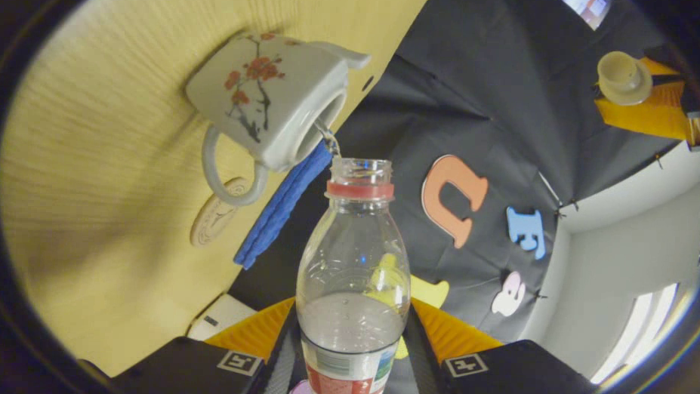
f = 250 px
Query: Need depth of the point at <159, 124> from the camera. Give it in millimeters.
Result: Around 90 millimeters.
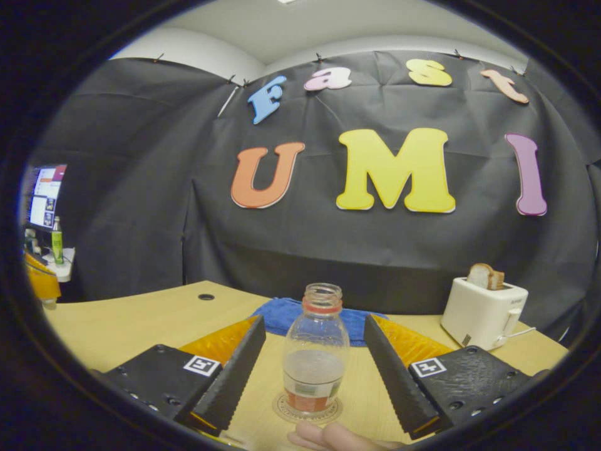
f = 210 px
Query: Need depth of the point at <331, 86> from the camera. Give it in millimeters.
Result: Around 724 millimeters.
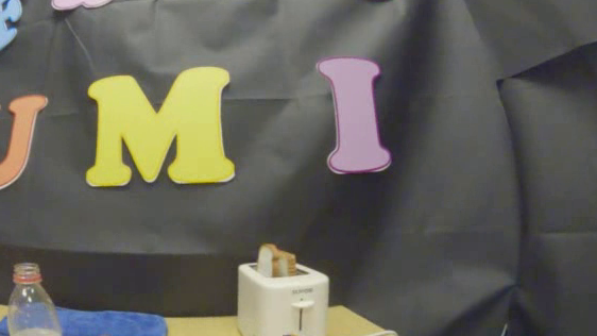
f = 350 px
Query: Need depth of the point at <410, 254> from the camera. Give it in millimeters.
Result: Around 720 millimeters.
